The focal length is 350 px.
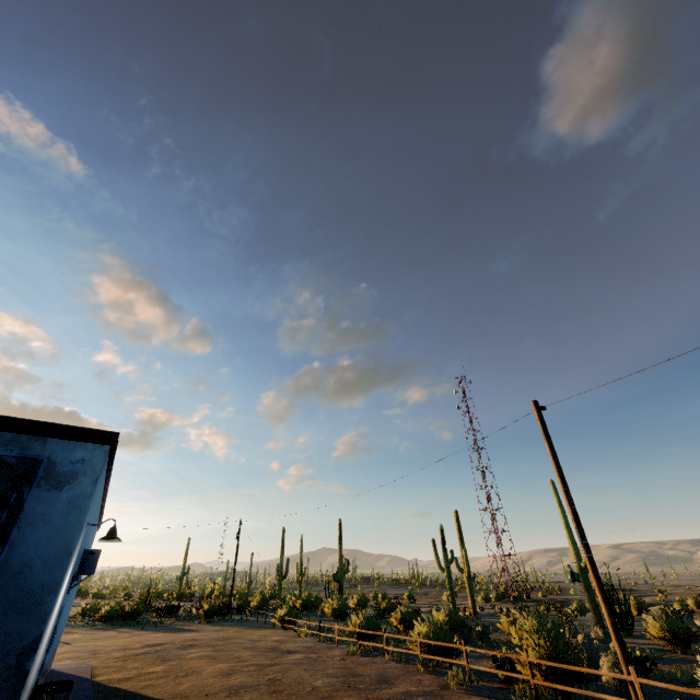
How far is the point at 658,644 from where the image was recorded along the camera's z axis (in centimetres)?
2128

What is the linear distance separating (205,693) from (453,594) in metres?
32.3

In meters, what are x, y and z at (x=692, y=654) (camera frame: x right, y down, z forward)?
(17.34, 15.41, 17.70)

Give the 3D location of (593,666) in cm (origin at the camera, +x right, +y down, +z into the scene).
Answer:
(865, 1126, 1245)

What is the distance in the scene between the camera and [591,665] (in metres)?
12.6

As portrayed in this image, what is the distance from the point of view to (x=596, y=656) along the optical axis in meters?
12.7

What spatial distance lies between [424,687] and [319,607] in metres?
32.3

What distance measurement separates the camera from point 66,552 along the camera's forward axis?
5.82 meters

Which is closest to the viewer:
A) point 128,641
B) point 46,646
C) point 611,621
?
point 46,646

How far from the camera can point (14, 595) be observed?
5301 millimetres

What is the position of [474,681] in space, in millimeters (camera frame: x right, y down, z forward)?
(3824, 10225, 10781)

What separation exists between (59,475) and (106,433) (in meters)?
0.95

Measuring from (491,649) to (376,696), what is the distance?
44.7 feet

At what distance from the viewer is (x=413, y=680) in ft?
37.3

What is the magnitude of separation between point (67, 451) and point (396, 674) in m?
13.2

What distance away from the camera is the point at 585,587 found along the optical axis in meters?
26.3

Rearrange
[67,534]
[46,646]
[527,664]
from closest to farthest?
1. [67,534]
2. [46,646]
3. [527,664]

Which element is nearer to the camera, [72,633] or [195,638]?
[195,638]

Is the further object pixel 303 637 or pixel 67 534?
pixel 303 637

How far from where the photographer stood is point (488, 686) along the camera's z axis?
1096cm

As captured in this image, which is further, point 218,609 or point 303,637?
point 218,609

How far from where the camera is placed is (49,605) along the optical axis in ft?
17.8

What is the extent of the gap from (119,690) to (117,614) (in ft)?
89.8
